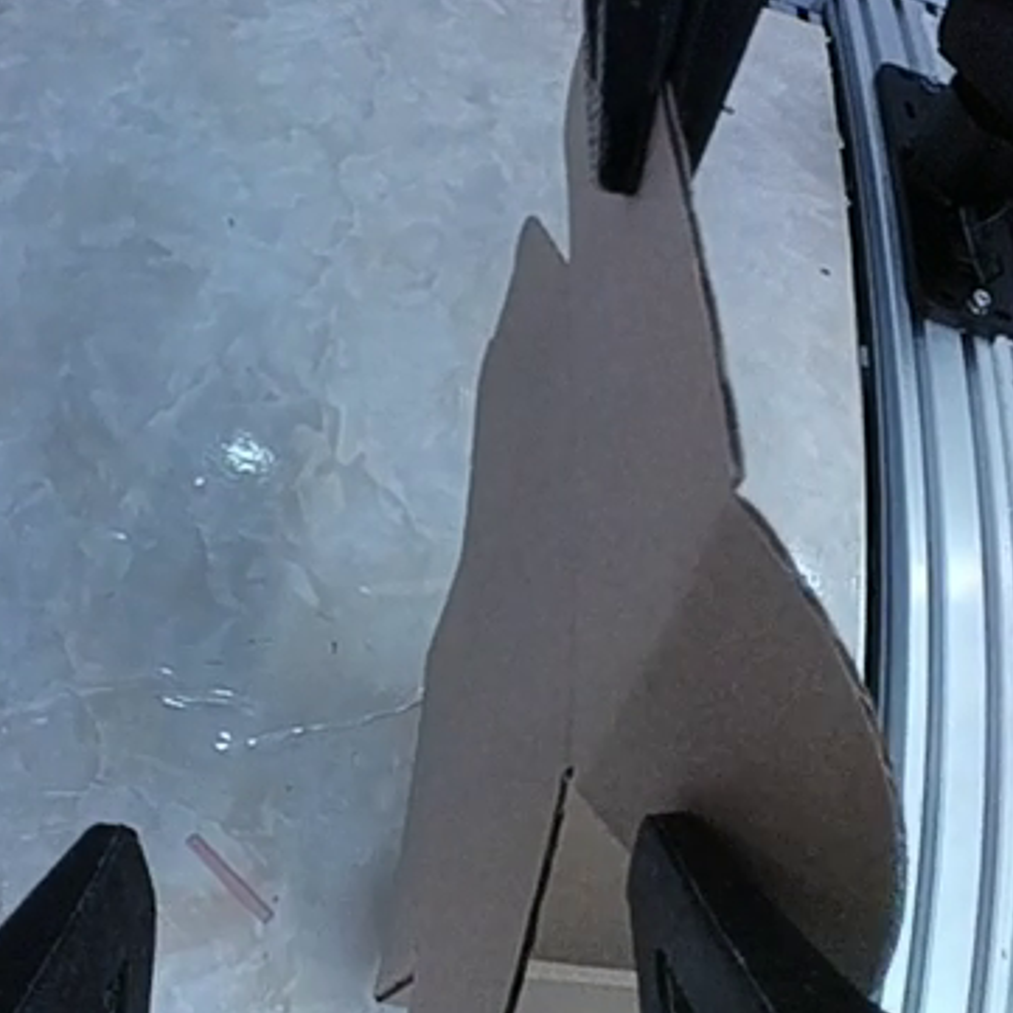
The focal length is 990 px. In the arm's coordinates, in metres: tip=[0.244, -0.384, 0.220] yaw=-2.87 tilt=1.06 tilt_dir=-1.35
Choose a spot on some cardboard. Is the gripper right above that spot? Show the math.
Cardboard: at (700, 638)
Going straight down, the gripper lands at: (327, 940)
Error right in the image ≈ 0.028 m
Error up in the image ≈ 0.018 m
Image right, in the arm's axes = (cos(yaw), sin(yaw)) = (cos(-2.87), sin(-2.87)) = (-0.963, -0.268)
Image up, in the arm's axes = (-sin(yaw), cos(yaw)) = (0.268, -0.963)
Move = error right * image right + error up * image up = 0.028 * (-0.963, -0.268) + 0.018 * (0.268, -0.963) = (-0.022, -0.025) m
New position = tip + move = (0.244, -0.384) + (-0.022, -0.025) = (0.222, -0.409) m
Distance to move = sqrt((-0.022)^2 + (-0.025)^2) = 0.033 m
Lined up (within 0.02 m)? 0.033 >= 0.02, so no
